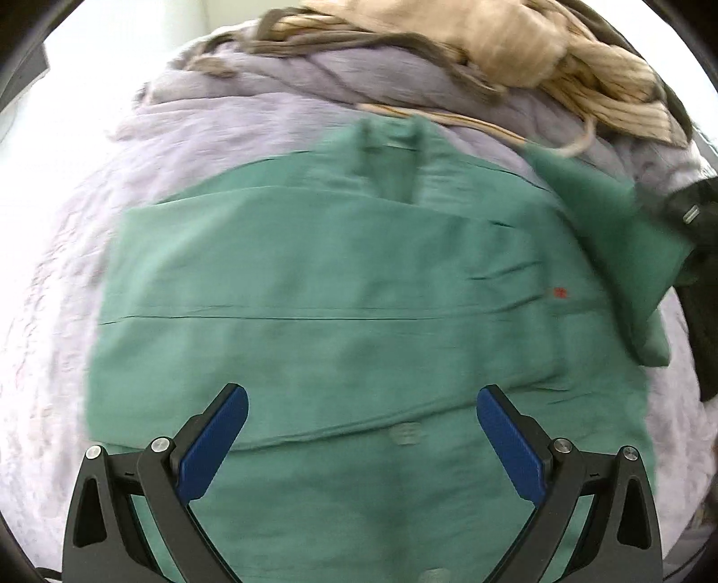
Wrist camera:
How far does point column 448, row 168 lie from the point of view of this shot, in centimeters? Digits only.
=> 24.6
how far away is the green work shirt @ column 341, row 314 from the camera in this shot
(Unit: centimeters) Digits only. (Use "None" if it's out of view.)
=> 18.9
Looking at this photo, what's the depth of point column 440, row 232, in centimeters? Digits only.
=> 22.5
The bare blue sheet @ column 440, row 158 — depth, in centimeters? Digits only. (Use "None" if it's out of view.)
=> None
